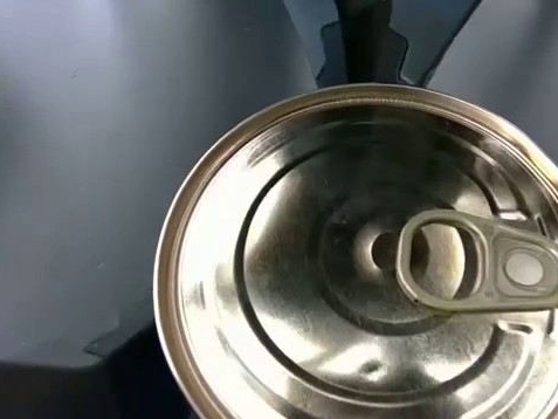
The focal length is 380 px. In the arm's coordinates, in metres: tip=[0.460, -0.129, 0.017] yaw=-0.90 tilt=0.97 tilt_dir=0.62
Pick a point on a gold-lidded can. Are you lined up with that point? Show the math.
Gold-lidded can: at (384, 258)
Going straight down, the gripper lands at: (369, 280)
Offset right in the picture ≈ -0.003 m
Offset up in the picture ≈ -0.012 m (measured parallel to the ground, though from here the point appears above the landing spot)
Picture right, in the arm's axes = (cos(yaw), sin(yaw)) = (cos(-0.90), sin(-0.90)) = (0.622, -0.783)
Picture up, in the arm's axes = (-sin(yaw), cos(yaw)) = (0.783, 0.622)
Move = offset right × picture right + offset up × picture up = -0.003 × (0.622, -0.783) + (-0.012) × (0.783, 0.622) = (-0.011, -0.005) m
New position = tip + move = (0.460, -0.129) + (-0.011, -0.005) = (0.449, -0.134) m
Length of the move = √((-0.011)² + (-0.005)²) = 0.012 m
Lined up (within 0.02 m)? 0.012 < 0.02, so yes
